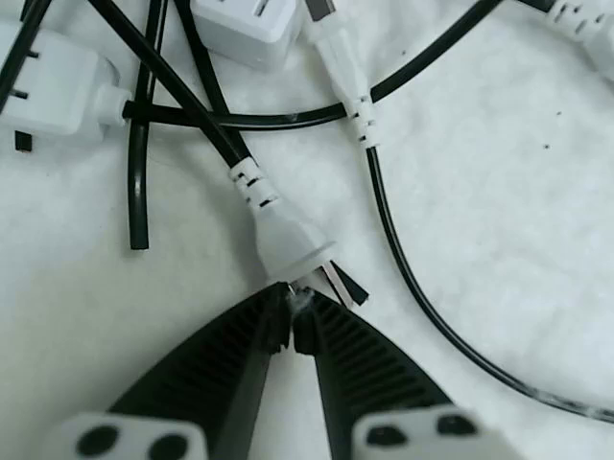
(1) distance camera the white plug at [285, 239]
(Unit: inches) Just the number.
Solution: 4.9
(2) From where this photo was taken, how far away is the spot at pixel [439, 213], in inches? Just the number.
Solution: 5.4
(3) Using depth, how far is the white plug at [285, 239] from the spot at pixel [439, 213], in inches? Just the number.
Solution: 2.0
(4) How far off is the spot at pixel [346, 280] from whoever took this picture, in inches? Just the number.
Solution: 5.3
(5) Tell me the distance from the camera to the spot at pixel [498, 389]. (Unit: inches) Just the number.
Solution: 5.2
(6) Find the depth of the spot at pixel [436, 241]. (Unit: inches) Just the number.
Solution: 5.4
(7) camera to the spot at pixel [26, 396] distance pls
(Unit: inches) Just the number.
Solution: 5.3
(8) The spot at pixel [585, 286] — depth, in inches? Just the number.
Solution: 5.3
